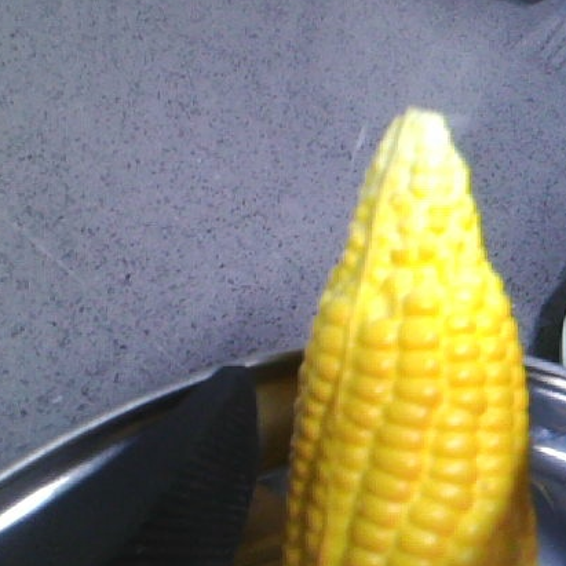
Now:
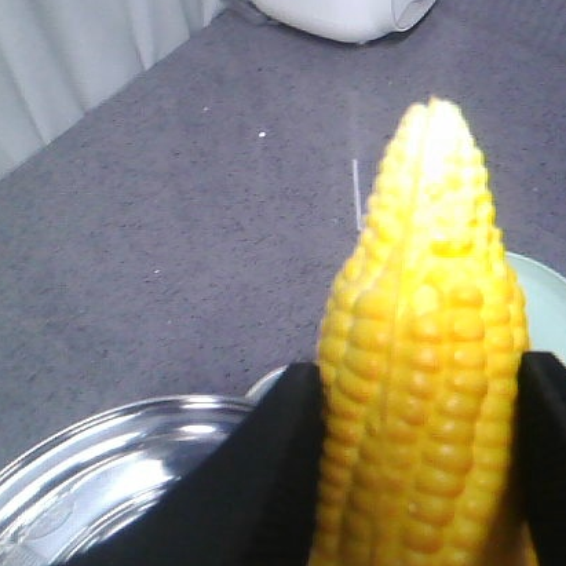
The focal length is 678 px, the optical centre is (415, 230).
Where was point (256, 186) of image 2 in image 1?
[366, 107]
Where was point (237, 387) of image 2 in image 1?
hidden
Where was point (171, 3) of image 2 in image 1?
out of view
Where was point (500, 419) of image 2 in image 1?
moved
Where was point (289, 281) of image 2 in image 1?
hidden
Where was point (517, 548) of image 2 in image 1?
moved
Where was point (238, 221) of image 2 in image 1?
[344, 143]
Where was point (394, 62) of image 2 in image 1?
[526, 23]
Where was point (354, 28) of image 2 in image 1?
out of view
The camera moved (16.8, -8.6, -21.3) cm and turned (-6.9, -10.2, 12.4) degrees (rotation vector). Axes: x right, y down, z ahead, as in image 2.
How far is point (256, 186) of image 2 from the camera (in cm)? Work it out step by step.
Match in image 1: (366, 107)
Lens distortion: small
Without the rotation = (366, 107) rotated by (6.9, 10.2, -12.4) degrees = (451, 22)
Disparity in x = 451 − 256 = 195 px
Pixels from centre = 451 − 415 = 36 px
Depth = (focal length × move right − pixels from centre × move ahead) ÷ disparity = (678 × 16.8 − 36 × (-21.3)) ÷ 195 = (11390.4 − (-766.8)) ÷ 195 = 12157.2 ÷ 195 = 62.3 cm
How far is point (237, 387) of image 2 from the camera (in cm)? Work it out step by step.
Match in image 1: hidden, so can't triangulate
Estimated depth ≈ 50.2 cm
